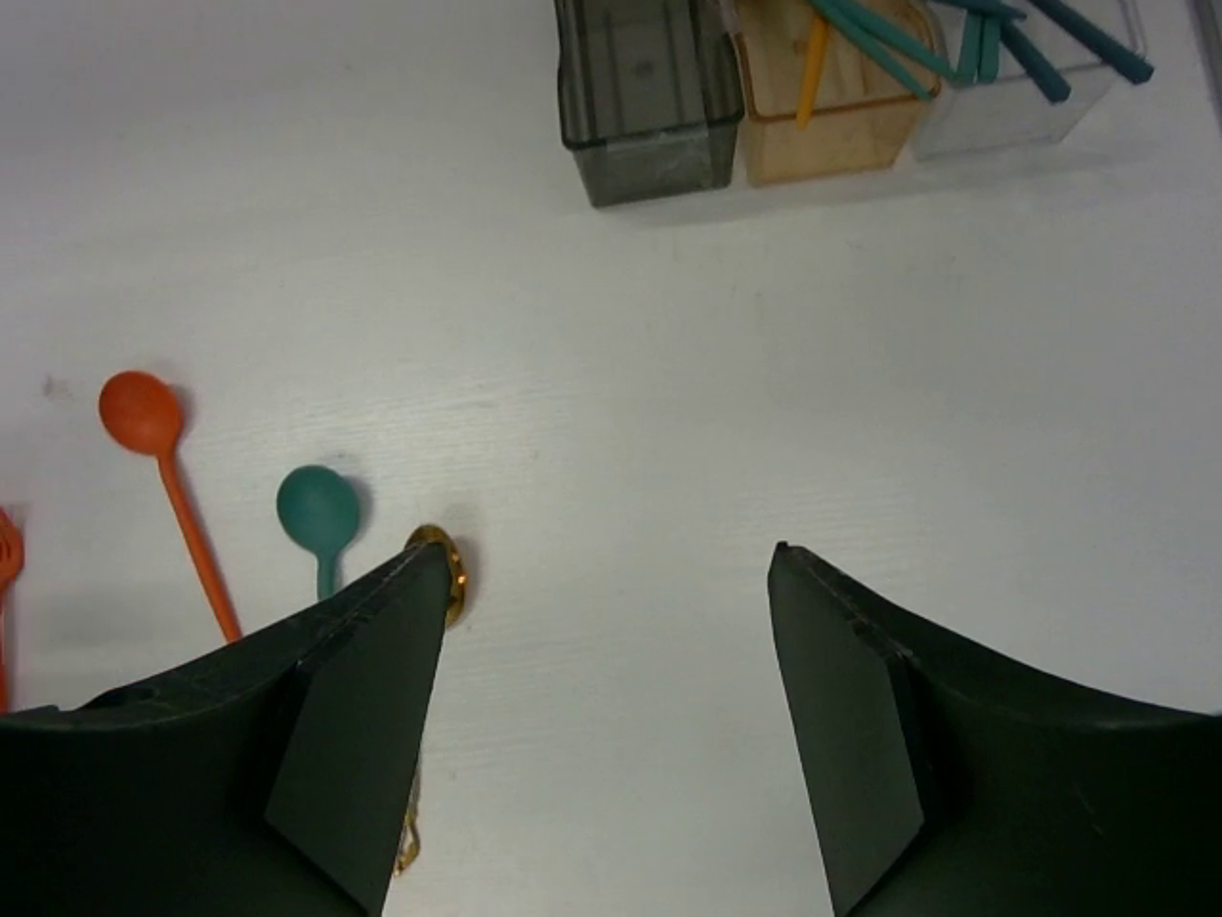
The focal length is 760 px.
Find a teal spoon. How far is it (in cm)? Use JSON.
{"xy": [316, 501], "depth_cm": 36.7}
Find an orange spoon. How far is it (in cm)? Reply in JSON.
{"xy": [138, 405], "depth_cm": 38.6}
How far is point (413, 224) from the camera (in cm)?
40.0
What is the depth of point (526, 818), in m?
0.345
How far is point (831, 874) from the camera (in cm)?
11.0
